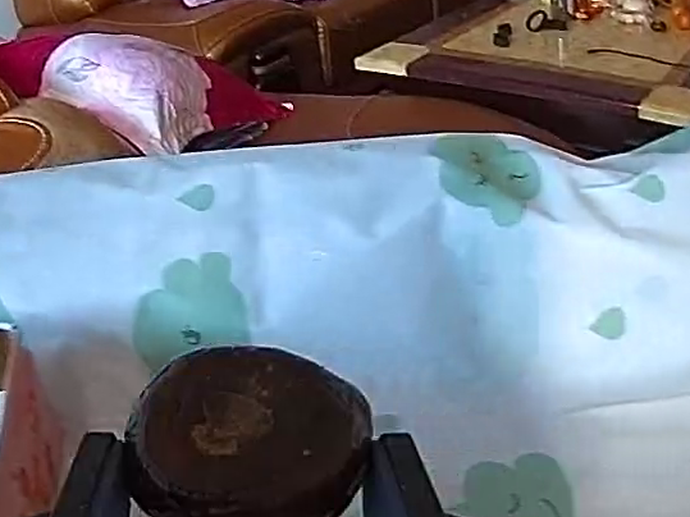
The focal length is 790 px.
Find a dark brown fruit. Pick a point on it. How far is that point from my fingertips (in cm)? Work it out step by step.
Where the fingertips would meet: pixel (246, 470), depth: about 12.9 cm
Dark brown fruit: pixel (248, 443), depth: about 11.4 cm
Forward = object depth - fingertip depth = 11.4 - 12.9 = -1.5 cm
Right of the fingertips: about 0.0 cm
Down from the fingertips: about -0.9 cm
Total distance = sqrt(forward^2 + right^2 + down^2) = sqrt((-1.5)^2 + 0.0^2 + (-0.9)^2) = 1.7 cm
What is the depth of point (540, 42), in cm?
160.4
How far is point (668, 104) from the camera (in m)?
1.245
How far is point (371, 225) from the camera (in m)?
0.276
